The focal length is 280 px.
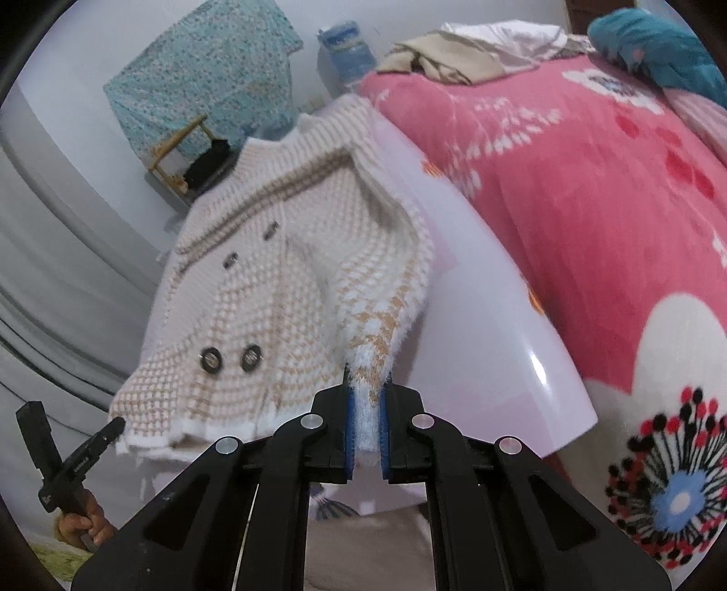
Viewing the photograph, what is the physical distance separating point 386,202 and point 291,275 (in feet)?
0.394

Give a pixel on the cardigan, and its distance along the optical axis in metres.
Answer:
[273, 282], 0.288 metres

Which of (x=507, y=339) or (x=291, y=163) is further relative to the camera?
(x=291, y=163)

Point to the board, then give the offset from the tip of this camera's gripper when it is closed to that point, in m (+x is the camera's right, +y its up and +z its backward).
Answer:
(491, 318), offset (0.079, 0.026, -0.048)

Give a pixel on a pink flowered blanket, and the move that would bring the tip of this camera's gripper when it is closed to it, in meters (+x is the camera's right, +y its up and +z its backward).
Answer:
(591, 205), offset (0.162, 0.109, -0.026)

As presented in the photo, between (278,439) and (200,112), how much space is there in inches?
79.31

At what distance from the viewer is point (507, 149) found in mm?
221

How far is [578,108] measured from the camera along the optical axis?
0.221 metres

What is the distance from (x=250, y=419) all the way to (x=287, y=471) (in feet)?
0.583

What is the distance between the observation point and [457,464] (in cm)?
6.3

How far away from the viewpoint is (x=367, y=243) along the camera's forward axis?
0.251m

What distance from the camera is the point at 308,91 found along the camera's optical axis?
1398mm

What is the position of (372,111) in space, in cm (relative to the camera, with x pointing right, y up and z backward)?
(0.3, 32.5, -40.7)

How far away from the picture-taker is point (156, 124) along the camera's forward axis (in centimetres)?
118.0

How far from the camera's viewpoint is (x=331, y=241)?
0.925ft

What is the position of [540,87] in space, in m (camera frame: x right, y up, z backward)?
(0.259, 0.328, -0.281)

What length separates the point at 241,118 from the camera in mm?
1388

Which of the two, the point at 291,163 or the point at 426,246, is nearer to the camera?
the point at 426,246

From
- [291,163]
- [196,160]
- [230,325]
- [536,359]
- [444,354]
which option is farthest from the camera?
[196,160]
